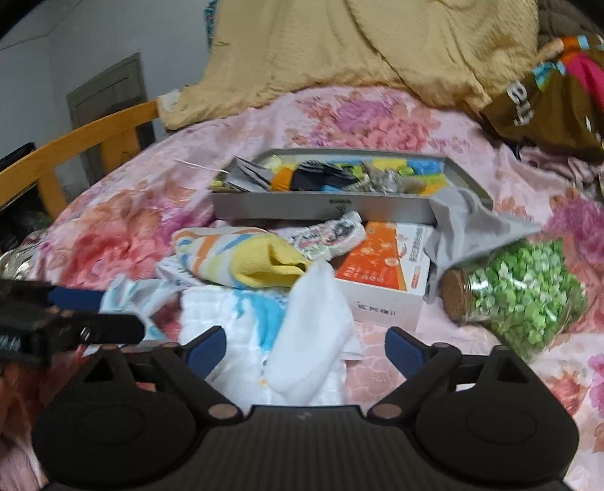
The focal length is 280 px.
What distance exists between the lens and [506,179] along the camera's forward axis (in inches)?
15.55

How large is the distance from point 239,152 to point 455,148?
1.513 ft

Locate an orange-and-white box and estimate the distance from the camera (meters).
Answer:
[385,264], 0.243 meters

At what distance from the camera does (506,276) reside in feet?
0.673

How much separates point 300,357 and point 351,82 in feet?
2.364

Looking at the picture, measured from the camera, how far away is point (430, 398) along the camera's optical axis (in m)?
0.060

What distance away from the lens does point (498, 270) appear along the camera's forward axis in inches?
8.26

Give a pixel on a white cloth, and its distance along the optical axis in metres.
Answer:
(313,332), 0.191 metres

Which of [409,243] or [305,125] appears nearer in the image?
[409,243]

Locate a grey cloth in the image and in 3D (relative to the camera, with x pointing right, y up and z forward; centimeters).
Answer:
(472, 227), at (16.4, 3.5, 24.1)

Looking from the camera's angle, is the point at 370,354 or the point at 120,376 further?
the point at 370,354

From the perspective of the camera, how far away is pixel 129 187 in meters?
0.322

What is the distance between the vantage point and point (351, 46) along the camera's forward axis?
2.123 feet

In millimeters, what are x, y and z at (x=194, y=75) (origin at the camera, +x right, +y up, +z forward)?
(-560, 940, 1094)

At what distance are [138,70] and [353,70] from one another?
1327mm

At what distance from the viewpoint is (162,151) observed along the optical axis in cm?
40.3

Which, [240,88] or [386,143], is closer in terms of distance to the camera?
[386,143]

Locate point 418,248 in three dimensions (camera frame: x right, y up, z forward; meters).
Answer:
(0.110, 0.014, 0.260)

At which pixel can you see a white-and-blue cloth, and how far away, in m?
(242,321), 0.191 m

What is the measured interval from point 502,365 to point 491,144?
639 mm

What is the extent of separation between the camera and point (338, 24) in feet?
2.149
